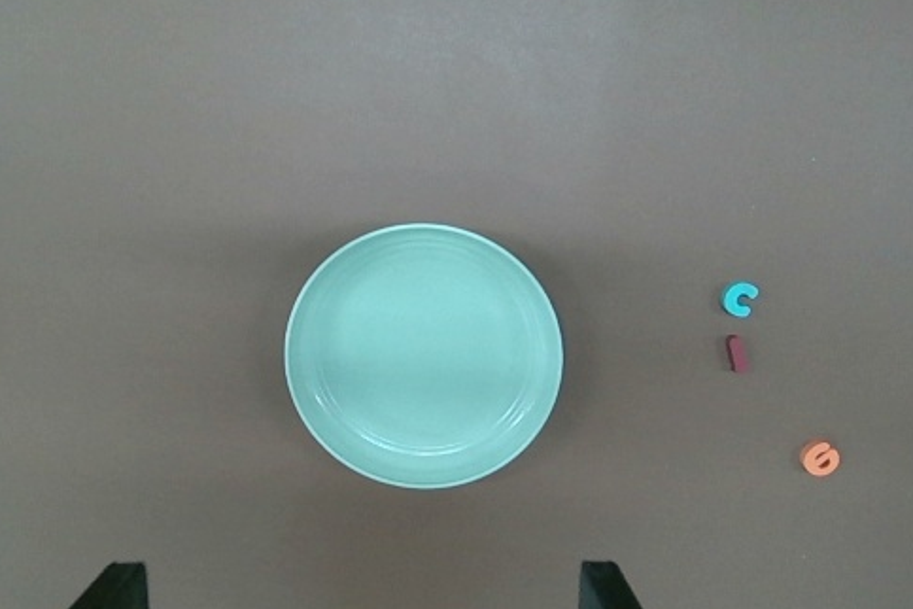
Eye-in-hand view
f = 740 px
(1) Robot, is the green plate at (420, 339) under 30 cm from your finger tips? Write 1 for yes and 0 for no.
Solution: 0
